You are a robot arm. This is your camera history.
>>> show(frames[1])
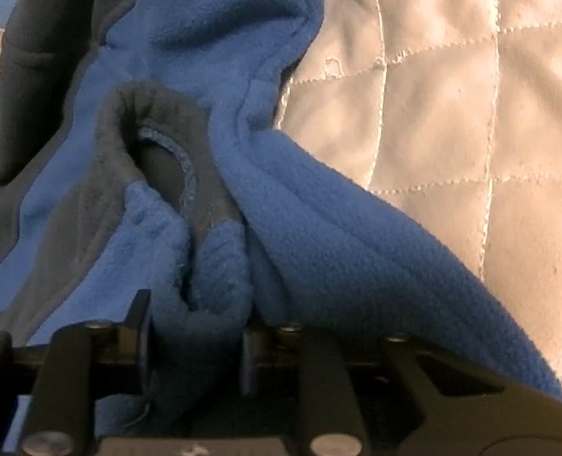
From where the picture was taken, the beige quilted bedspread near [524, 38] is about 12.0 cm away.
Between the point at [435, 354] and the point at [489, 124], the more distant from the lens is the point at [489, 124].
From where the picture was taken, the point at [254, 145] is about 14.5 cm away.
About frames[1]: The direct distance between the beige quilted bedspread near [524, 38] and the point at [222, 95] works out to 10.0 cm.
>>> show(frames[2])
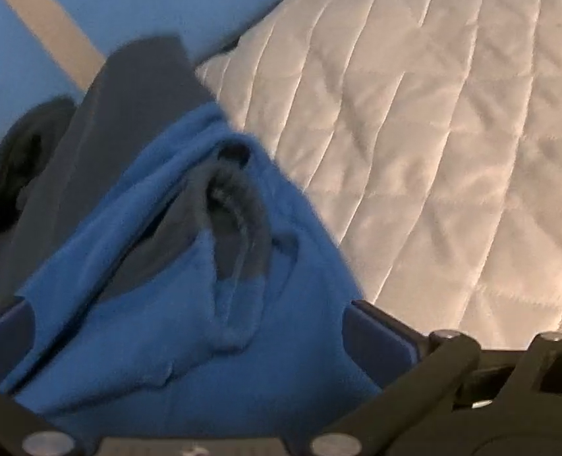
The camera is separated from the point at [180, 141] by 33.7 cm.
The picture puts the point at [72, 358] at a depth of 30.2 cm.
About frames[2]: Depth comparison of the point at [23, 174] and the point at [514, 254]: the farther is the point at [23, 174].
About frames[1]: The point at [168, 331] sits 11.3 cm from the camera.
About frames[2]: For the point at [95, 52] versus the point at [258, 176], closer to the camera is the point at [258, 176].
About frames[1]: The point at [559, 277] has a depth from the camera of 10.6 cm.
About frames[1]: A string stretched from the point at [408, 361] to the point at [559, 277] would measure 5.2 cm.
